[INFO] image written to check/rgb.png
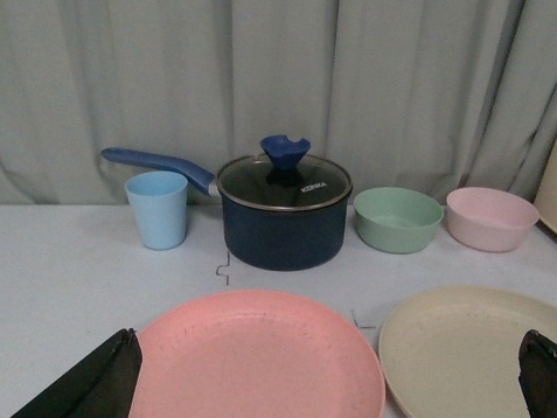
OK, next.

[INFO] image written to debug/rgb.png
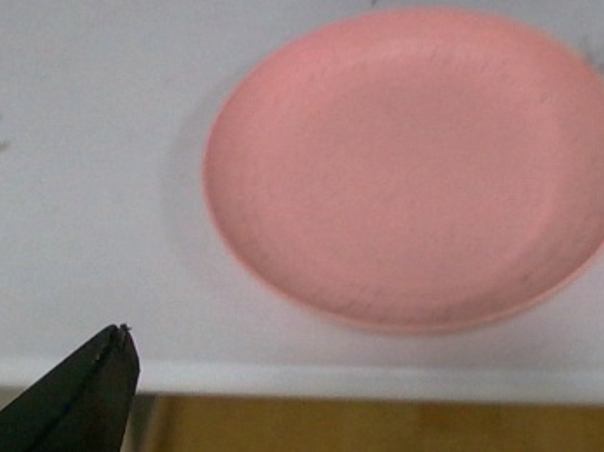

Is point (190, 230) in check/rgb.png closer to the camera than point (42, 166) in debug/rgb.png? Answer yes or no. No.
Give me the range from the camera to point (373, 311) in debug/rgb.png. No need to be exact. About 13 inches.
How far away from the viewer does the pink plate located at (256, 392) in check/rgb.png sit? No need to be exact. About 16 inches.
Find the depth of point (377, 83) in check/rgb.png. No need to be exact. About 24 inches.
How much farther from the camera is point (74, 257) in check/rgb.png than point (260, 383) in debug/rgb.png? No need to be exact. 10 inches.
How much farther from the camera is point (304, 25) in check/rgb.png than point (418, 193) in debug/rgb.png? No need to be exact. 7 inches.
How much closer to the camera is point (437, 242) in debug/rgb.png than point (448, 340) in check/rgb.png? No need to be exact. 4 inches.
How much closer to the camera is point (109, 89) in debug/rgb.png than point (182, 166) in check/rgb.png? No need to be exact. 6 inches.
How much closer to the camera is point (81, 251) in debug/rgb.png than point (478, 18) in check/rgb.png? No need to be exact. 7 inches.
